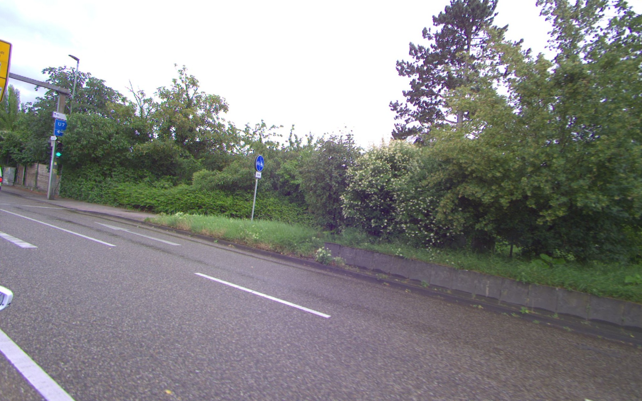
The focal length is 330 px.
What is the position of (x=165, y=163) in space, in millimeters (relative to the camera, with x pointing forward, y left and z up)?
(21126, 10029, 2820)

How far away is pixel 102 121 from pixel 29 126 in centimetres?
1013

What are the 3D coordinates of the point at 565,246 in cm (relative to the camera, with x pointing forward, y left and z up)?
(735, -542, -79)

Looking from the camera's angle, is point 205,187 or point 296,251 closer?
point 296,251

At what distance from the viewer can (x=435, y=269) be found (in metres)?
7.88

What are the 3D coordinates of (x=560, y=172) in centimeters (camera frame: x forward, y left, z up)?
(631, -455, 68)

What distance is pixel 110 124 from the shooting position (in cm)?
2000

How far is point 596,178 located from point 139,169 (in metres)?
22.6

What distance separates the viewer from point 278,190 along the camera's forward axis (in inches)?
727

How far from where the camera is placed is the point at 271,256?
9.81 meters

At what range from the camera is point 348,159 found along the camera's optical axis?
31.6 feet

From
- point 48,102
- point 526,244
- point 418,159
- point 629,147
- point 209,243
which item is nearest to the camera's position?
point 629,147

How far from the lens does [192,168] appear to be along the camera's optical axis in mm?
20456

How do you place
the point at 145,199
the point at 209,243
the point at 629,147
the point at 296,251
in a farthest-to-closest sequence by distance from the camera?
the point at 145,199, the point at 209,243, the point at 296,251, the point at 629,147

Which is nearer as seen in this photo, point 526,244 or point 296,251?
point 526,244

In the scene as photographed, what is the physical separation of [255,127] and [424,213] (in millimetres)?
14172

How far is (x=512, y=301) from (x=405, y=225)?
293 centimetres

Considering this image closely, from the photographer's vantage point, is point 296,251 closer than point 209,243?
Yes

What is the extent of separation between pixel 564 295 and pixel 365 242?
15.7 feet

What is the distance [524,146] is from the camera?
741 centimetres

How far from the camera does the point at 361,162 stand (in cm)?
977

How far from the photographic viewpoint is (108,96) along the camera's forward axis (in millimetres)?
22543

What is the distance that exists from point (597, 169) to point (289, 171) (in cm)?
1321
